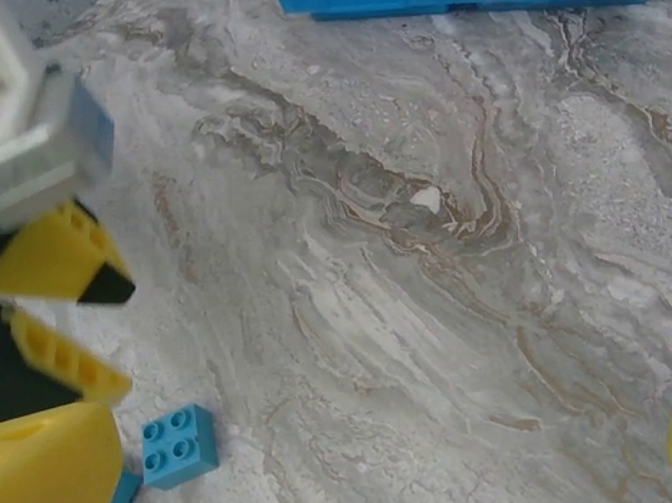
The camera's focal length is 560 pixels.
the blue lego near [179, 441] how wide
4 cm.
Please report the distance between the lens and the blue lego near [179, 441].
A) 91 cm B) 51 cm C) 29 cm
C
